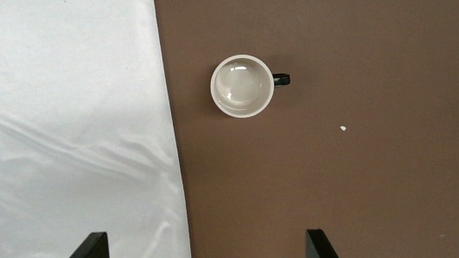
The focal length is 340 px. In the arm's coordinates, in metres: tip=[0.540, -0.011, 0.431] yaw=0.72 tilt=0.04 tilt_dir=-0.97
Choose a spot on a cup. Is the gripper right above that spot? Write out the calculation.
Cup: at (244, 82)
Where the gripper would land: (222, 109)
Error right in the image ≈ 0.038 m
Error up in the image ≈ 0.046 m
Image right, in the arm's axes = (cos(yaw), sin(yaw)) = (cos(0.72), sin(0.72)) = (0.752, 0.659)
Image up, in the arm's axes = (-sin(yaw), cos(yaw)) = (-0.659, 0.752)
Move = error right · image right + error up · image up = 0.038 · (0.752, 0.659) + 0.046 · (-0.659, 0.752) = (-0.002, 0.060) m
Goal = tip + move = (0.540, -0.011) + (-0.002, 0.060) = (0.538, 0.049) m
Distance to move = √((-0.002)² + 0.060²) = 0.060 m
Lined up (within 0.02 m)? 0.060 ≥ 0.02, so no
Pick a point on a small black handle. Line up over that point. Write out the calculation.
Small black handle: at (281, 78)
Where the gripper would land: (222, 109)
Error right in the image ≈ 0.098 m
Error up in the image ≈ 0.055 m
Image right, in the arm's axes = (cos(yaw), sin(yaw)) = (cos(0.72), sin(0.72)) = (0.752, 0.659)
Image up, in the arm's axes = (-sin(yaw), cos(yaw)) = (-0.659, 0.752)
Move = error right · image right + error up · image up = 0.098 · (0.752, 0.659) + 0.055 · (-0.659, 0.752) = (0.037, 0.106) m
Goal = tip + move = (0.540, -0.011) + (0.037, 0.106) = (0.577, 0.095) m
Distance to move = √(0.037² + 0.106²) = 0.112 m
Lined up before moving (within 0.02 m)? 0.112 ≥ 0.02, so no
